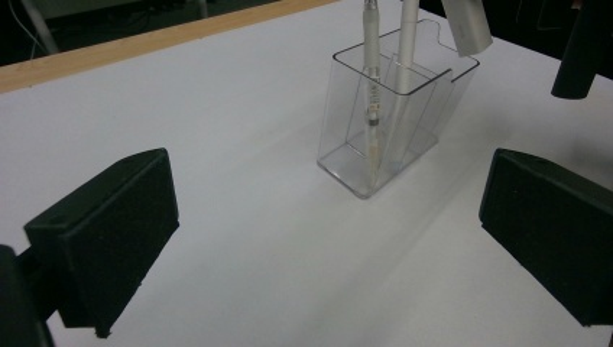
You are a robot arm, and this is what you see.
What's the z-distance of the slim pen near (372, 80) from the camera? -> Depth: 19.7 cm.
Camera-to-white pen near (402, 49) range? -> I'd estimate 25.5 cm.
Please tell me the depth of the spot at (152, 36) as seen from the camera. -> Approximately 46.5 cm.
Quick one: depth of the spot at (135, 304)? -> The depth is 19.1 cm.
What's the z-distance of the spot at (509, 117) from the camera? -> Its depth is about 36.3 cm.
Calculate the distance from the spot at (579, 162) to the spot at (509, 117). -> 8.2 cm or so.
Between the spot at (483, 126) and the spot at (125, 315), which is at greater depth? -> The spot at (483, 126) sits farther back.
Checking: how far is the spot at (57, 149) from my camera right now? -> 27.2 cm, roughly.
